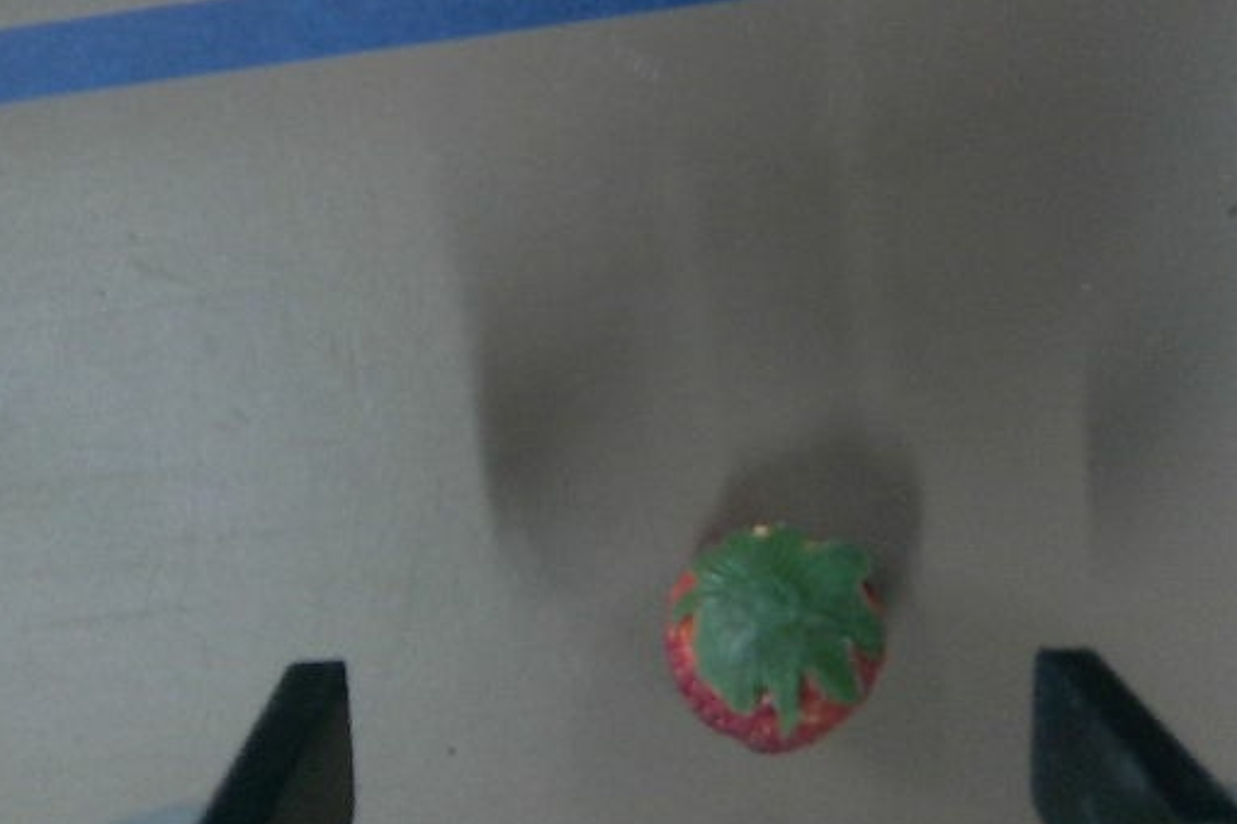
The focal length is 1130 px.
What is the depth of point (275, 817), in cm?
11.3
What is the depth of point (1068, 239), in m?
0.17
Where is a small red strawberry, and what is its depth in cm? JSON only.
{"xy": [776, 635], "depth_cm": 15.6}
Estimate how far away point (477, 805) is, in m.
0.19
